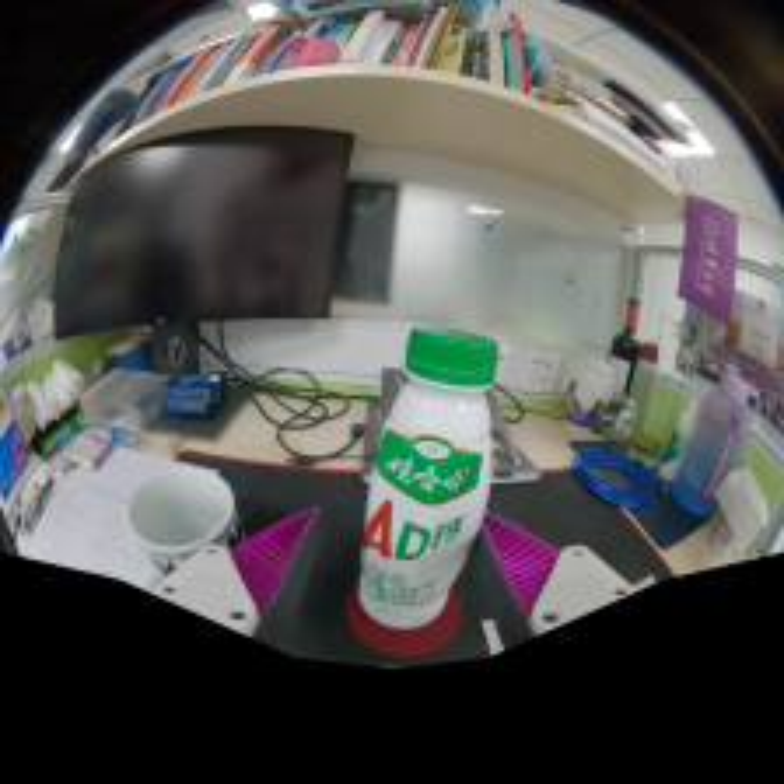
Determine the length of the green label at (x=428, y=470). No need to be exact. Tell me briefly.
I'd guess 41mm.

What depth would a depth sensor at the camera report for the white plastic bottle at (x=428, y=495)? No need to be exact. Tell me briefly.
I'd say 114mm.

